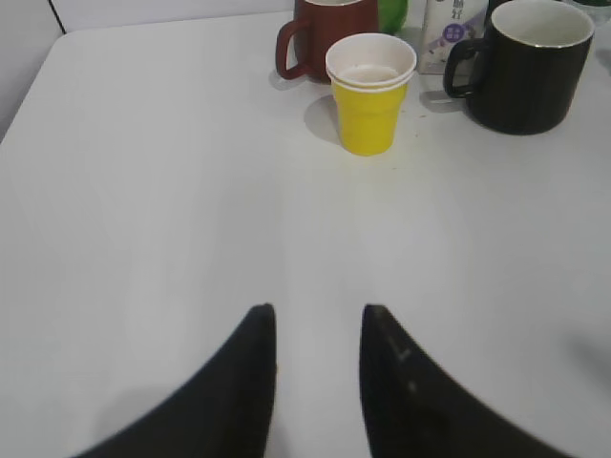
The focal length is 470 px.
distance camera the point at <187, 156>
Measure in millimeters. 430 millimeters
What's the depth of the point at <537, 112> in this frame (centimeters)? 40.0 centimeters
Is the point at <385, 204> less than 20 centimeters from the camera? no
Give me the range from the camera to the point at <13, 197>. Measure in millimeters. 407 millimeters
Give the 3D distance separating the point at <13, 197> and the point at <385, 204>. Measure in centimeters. 31.6 centimeters
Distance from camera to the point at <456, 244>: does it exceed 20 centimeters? yes
